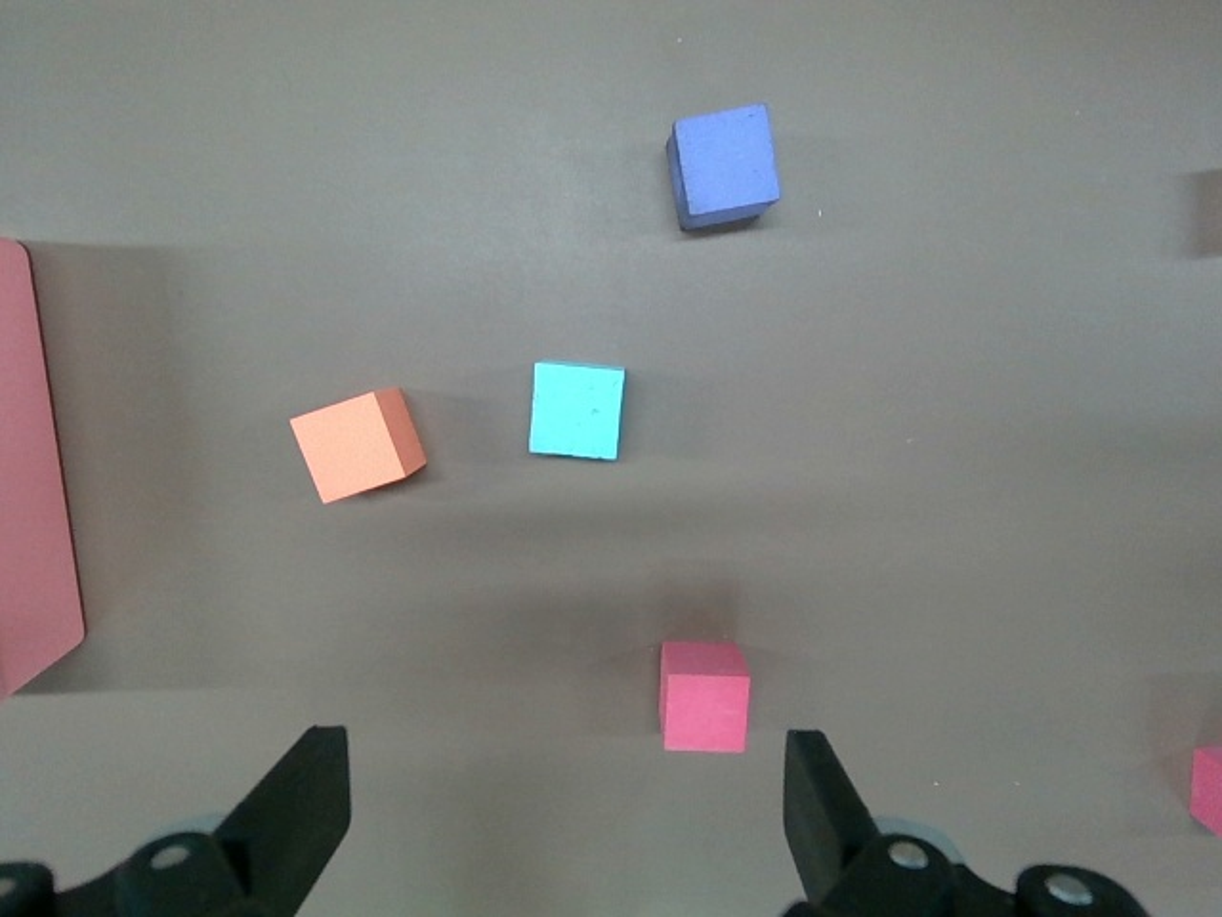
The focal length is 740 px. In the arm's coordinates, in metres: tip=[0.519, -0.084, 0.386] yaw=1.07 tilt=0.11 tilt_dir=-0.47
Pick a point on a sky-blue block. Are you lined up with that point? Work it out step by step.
Sky-blue block: at (579, 400)
Spot straight below the gripper: (600, 447)
Offset right in the image ~ -0.012 m
Offset up in the image ~ 0.041 m
Image right, in the arm's axes = (cos(yaw), sin(yaw)) = (cos(1.07), sin(1.07)) = (0.480, 0.877)
Image up, in the arm's axes = (-sin(yaw), cos(yaw)) = (-0.877, 0.480)
Move = offset right * image right + offset up * image up = -0.012 * (0.480, 0.877) + 0.041 * (-0.877, 0.480) = (-0.042, 0.009) m
Target = tip + move = (0.519, -0.084) + (-0.042, 0.009) = (0.477, -0.075) m
Length of the move = sqrt((-0.042)**2 + 0.009**2) = 0.043 m
Lined up (within 0.02 m)? 0.043 >= 0.02, so no
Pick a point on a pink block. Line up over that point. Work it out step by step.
Pink block: at (707, 679)
Spot straight below the gripper: (600, 447)
Offset right in the image ~ 0.072 m
Offset up in the image ~ -0.156 m
Image right, in the arm's axes = (cos(yaw), sin(yaw)) = (cos(1.07), sin(1.07)) = (0.480, 0.877)
Image up, in the arm's axes = (-sin(yaw), cos(yaw)) = (-0.877, 0.480)
Move = offset right * image right + offset up * image up = 0.072 * (0.480, 0.877) + (-0.156) * (-0.877, 0.480) = (0.171, -0.012) m
Target = tip + move = (0.519, -0.084) + (0.171, -0.012) = (0.690, -0.096) m
Length of the move = sqrt(0.171**2 + (-0.012)**2) = 0.171 m
Lined up before the move (within 0.02 m)? 0.171 >= 0.02, so no
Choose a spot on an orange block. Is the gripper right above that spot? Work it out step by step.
Orange block: at (358, 444)
Spot straight below the gripper: (600, 447)
Offset right in the image ~ -0.157 m
Offset up in the image ~ 0.017 m
Image right, in the arm's axes = (cos(yaw), sin(yaw)) = (cos(1.07), sin(1.07)) = (0.480, 0.877)
Image up, in the arm's axes = (-sin(yaw), cos(yaw)) = (-0.877, 0.480)
Move = offset right * image right + offset up * image up = -0.157 * (0.480, 0.877) + 0.017 * (-0.877, 0.480) = (-0.090, -0.130) m
Target = tip + move = (0.519, -0.084) + (-0.090, -0.130) = (0.429, -0.214) m
Length of the move = sqrt((-0.090)**2 + (-0.130)**2) = 0.158 m
Lined up (within 0.02 m)? 0.158 >= 0.02, so no
